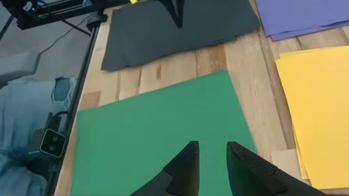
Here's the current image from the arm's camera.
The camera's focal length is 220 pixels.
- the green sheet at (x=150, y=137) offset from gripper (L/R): 3.5 in left
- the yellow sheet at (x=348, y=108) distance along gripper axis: 8.3 in
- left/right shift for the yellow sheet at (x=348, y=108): 8.6 in right
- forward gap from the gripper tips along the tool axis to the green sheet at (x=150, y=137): 9.5 in
